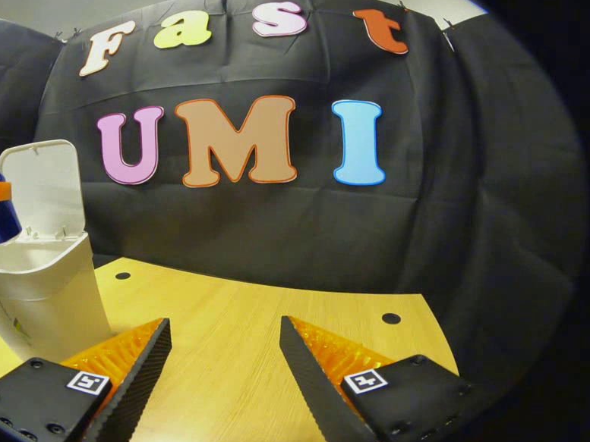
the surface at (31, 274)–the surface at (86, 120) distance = 79.7cm
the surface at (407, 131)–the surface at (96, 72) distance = 110.8cm
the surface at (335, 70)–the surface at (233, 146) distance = 41.2cm
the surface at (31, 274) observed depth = 15.3cm
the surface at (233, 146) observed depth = 64.4cm
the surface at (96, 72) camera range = 56.3cm
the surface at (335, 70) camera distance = 61.6cm
